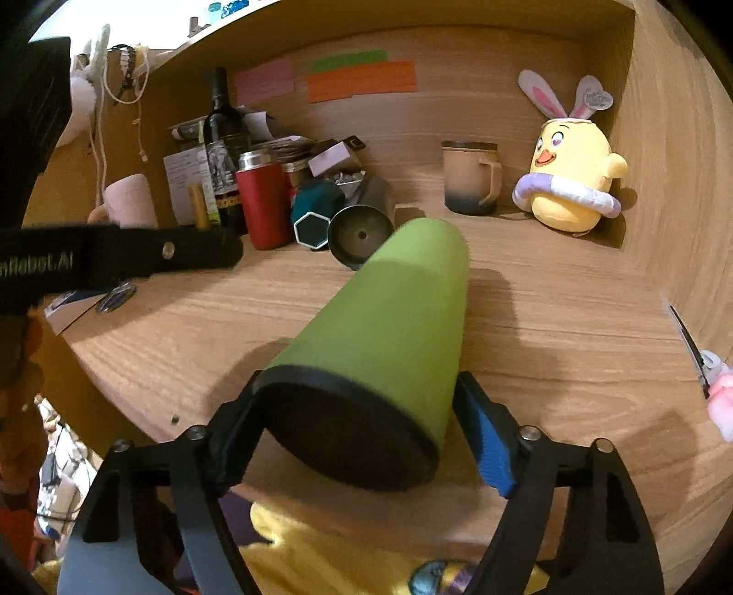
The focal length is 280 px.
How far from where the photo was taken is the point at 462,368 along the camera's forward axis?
148mm

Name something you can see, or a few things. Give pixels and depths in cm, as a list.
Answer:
- tall green cup (390, 330): 8.7 cm
- wooden desk (550, 330): 16.4 cm

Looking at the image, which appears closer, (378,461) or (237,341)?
(378,461)

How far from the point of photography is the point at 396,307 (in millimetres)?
97

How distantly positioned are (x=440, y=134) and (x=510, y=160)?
132 millimetres

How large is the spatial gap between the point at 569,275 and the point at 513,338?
0.139 metres

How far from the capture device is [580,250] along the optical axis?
0.276m

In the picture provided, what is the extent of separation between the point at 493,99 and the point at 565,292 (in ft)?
1.219

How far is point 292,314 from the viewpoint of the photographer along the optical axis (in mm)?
214

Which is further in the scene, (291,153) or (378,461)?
(291,153)

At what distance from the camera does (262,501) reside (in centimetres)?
9.2

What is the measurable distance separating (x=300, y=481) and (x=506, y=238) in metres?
0.340

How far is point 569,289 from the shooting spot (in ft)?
0.673

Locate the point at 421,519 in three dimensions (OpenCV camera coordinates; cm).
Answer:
(2.3, 8.1, 8.2)

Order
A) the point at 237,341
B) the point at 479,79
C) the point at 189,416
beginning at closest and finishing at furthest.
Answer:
the point at 189,416 < the point at 237,341 < the point at 479,79

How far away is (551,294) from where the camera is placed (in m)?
0.201

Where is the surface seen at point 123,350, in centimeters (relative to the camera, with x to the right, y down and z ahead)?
(-21.8, 4.2, 18.9)

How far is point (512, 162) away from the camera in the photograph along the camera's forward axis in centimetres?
39.9
